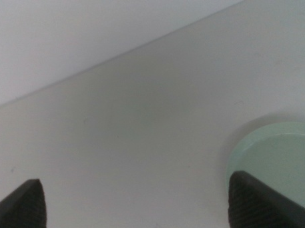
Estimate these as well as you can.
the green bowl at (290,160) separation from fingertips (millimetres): 390
